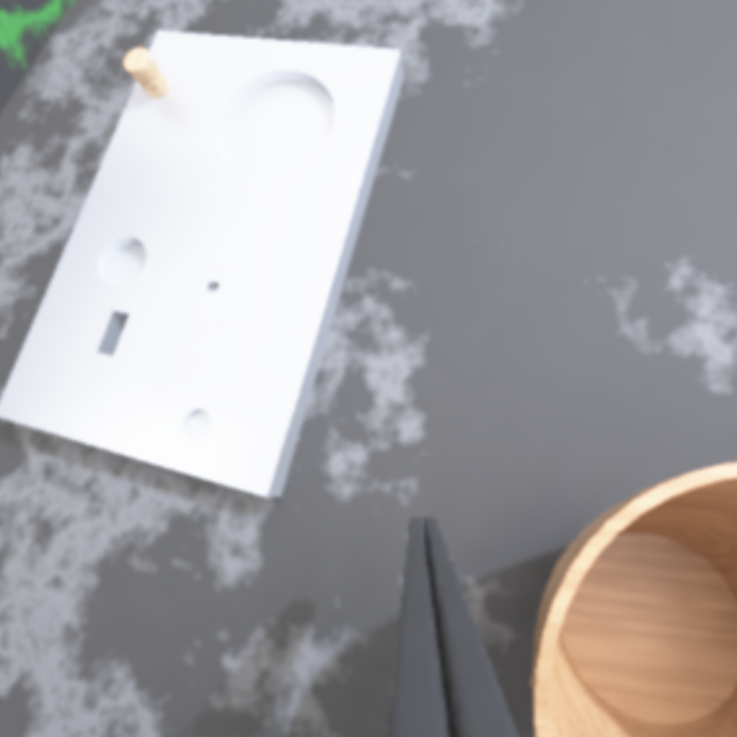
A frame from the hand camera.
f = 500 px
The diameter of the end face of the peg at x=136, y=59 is 0.012 metres.
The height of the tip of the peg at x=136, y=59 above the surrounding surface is 0.016 metres.
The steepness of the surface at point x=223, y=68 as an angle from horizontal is 0 deg.
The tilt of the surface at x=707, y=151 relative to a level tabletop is 0 deg.
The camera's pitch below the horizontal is 73 deg.
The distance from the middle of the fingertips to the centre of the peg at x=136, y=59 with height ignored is 0.220 metres.
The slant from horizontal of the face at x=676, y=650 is 0 deg.
